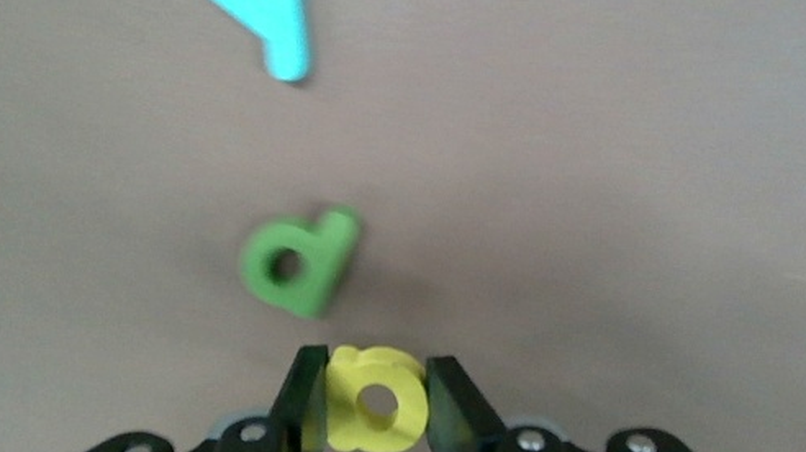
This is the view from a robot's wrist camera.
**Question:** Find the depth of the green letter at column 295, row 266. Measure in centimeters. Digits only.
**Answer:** 17.8

